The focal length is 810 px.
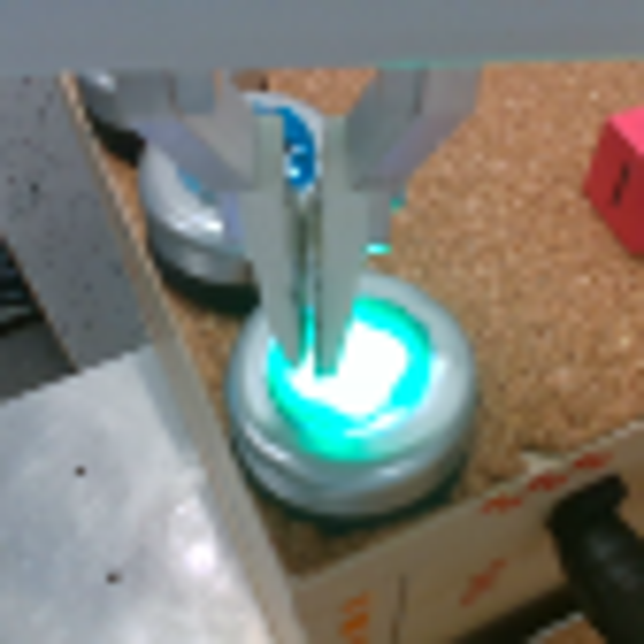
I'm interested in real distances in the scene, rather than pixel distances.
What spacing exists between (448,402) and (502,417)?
41 mm

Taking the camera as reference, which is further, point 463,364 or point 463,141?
point 463,141

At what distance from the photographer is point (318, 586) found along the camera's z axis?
225 millimetres

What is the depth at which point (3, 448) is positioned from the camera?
2.366ft

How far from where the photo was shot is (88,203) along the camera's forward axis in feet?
4.22

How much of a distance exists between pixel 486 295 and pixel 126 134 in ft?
0.48

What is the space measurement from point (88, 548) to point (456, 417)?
1.786 ft

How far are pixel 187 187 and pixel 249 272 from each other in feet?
0.10

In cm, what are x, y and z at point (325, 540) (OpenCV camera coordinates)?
(-0.1, 5.9, 21.9)

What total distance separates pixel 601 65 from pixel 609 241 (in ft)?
0.30

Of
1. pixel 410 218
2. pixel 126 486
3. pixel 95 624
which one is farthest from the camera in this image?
pixel 126 486

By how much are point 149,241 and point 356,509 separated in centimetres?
12.0

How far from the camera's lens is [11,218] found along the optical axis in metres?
1.25

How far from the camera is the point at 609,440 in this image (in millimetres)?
240

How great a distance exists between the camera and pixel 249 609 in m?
0.64

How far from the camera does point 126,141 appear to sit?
0.30m

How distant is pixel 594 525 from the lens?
0.28m

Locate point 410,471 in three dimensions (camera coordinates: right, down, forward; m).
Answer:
(0.020, 0.037, 0.199)

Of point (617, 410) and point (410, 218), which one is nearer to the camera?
point (617, 410)

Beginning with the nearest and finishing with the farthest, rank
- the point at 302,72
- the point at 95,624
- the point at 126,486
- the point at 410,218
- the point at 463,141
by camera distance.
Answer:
the point at 410,218 < the point at 463,141 < the point at 302,72 < the point at 95,624 < the point at 126,486

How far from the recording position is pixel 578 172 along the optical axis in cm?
29.4

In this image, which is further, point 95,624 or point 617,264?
point 95,624

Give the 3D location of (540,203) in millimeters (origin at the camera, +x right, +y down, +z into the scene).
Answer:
(74, -43, 286)
